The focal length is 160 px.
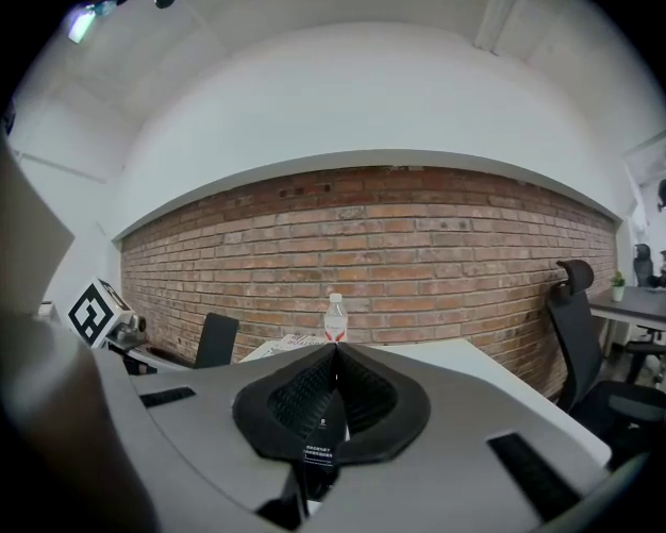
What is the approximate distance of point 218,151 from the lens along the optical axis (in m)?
0.545

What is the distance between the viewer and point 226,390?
0.140 ft

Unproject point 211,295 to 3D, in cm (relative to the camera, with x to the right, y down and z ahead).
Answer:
(-62.3, 14.8, 70.8)

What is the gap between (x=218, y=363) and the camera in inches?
6.46

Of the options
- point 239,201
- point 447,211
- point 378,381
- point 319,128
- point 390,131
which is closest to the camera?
point 378,381

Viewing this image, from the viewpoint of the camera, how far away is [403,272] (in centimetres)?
55.9

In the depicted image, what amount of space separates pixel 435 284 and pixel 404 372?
59.0 cm

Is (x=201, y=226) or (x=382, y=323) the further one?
(x=201, y=226)

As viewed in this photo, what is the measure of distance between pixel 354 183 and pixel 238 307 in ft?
2.438

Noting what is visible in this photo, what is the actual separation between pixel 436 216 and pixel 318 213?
1.520ft

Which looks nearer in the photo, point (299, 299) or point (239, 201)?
point (299, 299)

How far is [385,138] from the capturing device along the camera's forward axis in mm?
438

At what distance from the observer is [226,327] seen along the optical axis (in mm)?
189

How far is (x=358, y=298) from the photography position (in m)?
0.585

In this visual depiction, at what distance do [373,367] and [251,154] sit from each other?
2.429 ft

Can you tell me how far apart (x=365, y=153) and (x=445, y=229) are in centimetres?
40.5

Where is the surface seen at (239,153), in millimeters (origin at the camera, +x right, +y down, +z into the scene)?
(-382, -459, 525)

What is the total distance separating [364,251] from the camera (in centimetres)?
58.5

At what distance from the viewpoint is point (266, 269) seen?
25.68 inches

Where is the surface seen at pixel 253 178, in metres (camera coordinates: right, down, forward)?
(-0.331, -0.367, 0.584)

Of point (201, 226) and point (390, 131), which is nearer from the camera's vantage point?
point (390, 131)

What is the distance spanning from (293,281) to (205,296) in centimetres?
52.5

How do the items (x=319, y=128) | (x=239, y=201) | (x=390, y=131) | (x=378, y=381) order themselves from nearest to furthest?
(x=378, y=381) < (x=390, y=131) < (x=319, y=128) < (x=239, y=201)
